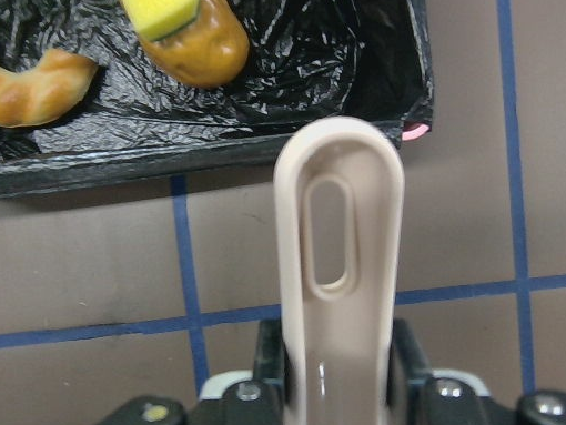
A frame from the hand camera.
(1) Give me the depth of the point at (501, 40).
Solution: 36.3 centimetres
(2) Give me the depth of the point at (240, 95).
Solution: 36.1 centimetres
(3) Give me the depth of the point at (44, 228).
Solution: 36.9 centimetres
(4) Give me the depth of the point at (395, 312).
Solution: 37.3 centimetres
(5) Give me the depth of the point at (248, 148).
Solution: 28.4 centimetres
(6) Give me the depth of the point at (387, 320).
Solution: 14.5 centimetres
